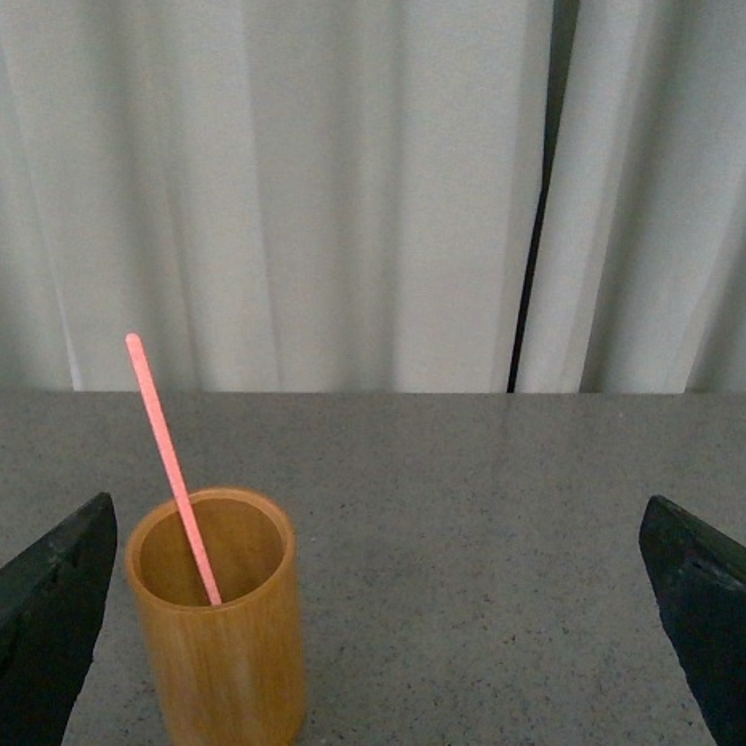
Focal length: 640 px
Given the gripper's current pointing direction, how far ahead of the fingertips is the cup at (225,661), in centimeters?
9.5 centimeters
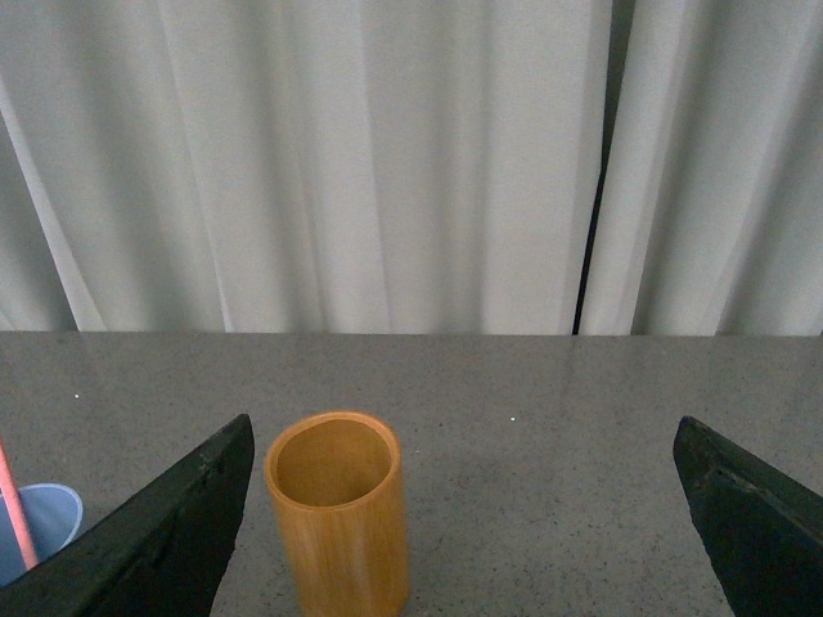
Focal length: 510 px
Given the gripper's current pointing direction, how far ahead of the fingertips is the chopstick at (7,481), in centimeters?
11.6 centimeters
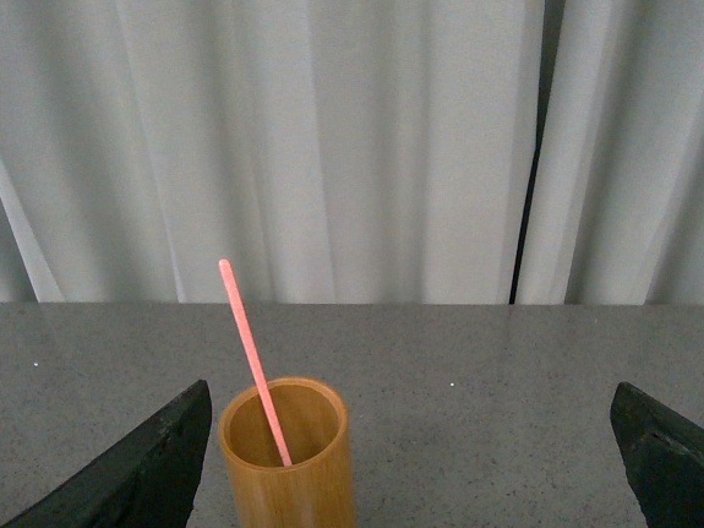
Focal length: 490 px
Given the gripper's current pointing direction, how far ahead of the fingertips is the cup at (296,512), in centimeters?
9.6 centimeters
